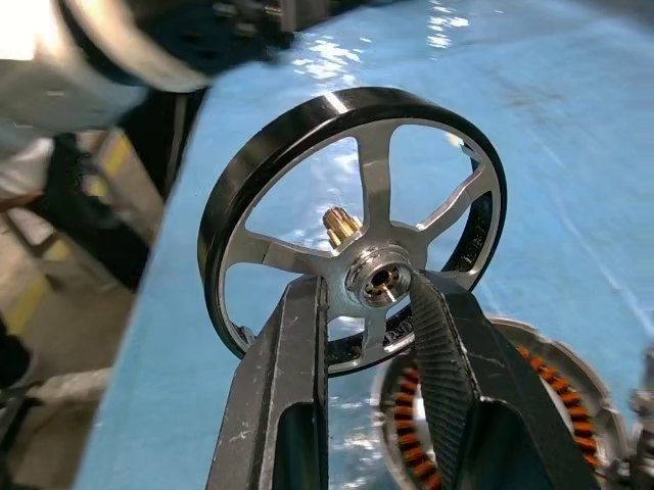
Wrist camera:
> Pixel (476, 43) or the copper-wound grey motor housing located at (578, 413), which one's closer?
The copper-wound grey motor housing located at (578, 413)
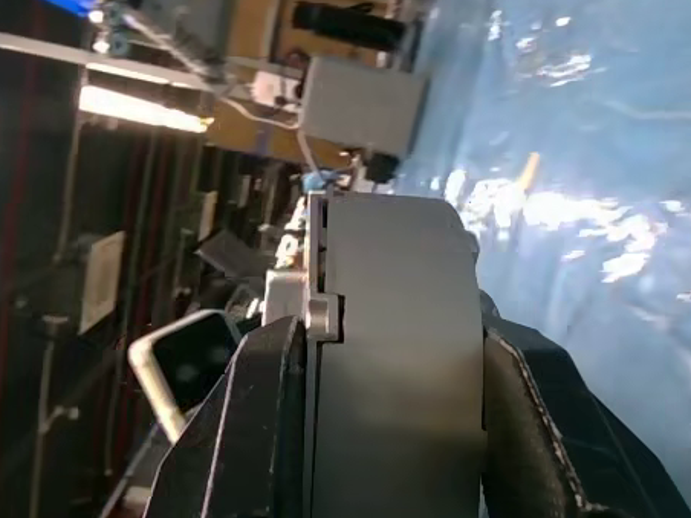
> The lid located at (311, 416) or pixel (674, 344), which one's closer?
The lid located at (311, 416)
